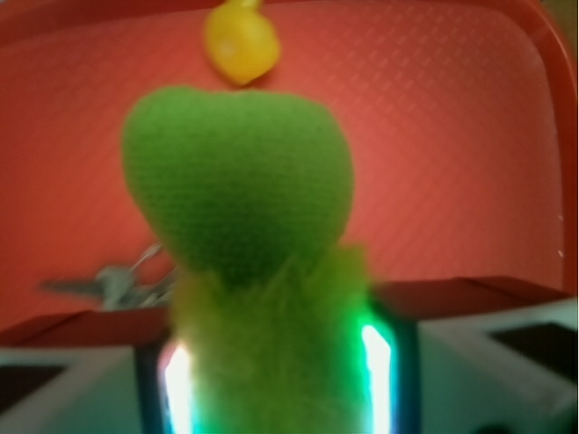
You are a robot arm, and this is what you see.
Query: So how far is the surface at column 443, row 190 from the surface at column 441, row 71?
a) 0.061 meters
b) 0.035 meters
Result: a
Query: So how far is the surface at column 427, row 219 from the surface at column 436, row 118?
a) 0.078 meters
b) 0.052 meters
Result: b
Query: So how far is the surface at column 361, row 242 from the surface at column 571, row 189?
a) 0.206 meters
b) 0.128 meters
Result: b
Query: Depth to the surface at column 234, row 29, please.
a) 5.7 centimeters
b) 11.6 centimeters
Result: b
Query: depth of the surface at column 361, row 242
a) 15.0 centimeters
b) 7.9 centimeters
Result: a
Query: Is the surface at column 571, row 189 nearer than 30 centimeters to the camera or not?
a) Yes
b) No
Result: a
